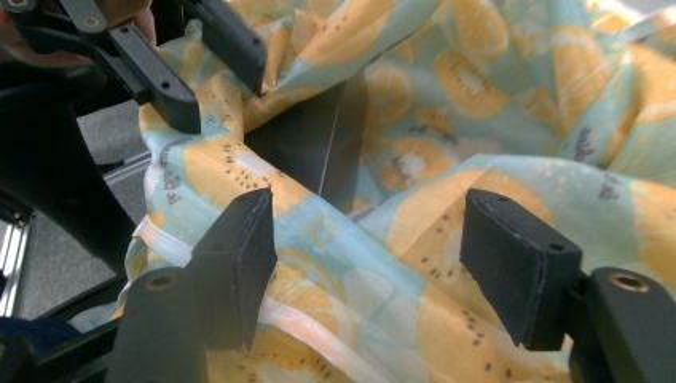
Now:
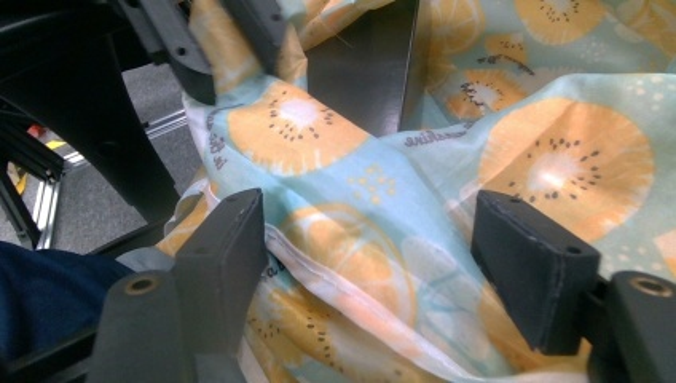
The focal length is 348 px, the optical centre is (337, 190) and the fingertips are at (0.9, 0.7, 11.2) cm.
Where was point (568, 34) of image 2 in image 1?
[484, 110]
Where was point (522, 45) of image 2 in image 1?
[447, 116]
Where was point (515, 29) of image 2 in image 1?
[442, 101]
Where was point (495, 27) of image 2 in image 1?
[424, 99]
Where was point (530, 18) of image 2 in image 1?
[453, 94]
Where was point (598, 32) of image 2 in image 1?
[507, 111]
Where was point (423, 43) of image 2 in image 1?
[358, 114]
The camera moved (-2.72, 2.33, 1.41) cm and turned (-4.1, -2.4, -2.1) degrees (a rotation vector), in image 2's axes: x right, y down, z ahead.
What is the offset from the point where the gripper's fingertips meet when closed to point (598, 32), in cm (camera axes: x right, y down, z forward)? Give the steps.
In image 1: (507, 111)
Lens distortion: small
With the camera's turn undone = (507, 111) rotated by (4.1, 2.4, 2.1) degrees = (532, 89)
Shift in x = 532 - 598 = -66 px
Pixels from centre = 532 - 337 = 195 px
Depth = (focal length × move right - pixels from centre × move ahead) / shift = (348 × (-2.72) - 195 × 1.41) / (-66) = (-946.56 - 274.95) / (-66) = -1221.51 / (-66) = 18.5 cm
Right of the camera ≈ 14.1 cm
Down from the camera ≈ -8.5 cm
Offset = (right, down, depth) - fingertips = (14.1, -8.5, 18.5) - (0.9, 0.7, 11.2) = (13.2, -9.2, 7.3) cm
Would closing now pinch that exact spot? no
